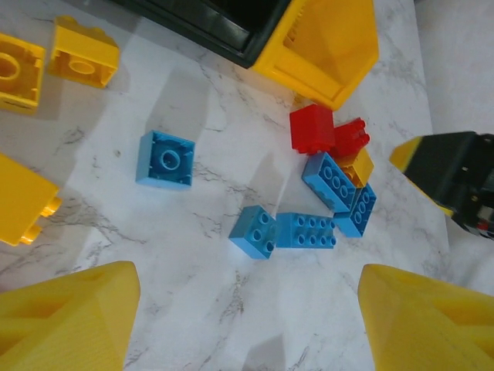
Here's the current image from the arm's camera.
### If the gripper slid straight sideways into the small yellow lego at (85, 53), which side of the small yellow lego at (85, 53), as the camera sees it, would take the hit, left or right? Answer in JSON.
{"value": "right"}

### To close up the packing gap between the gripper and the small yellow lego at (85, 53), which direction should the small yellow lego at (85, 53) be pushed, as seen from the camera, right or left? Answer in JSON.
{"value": "right"}

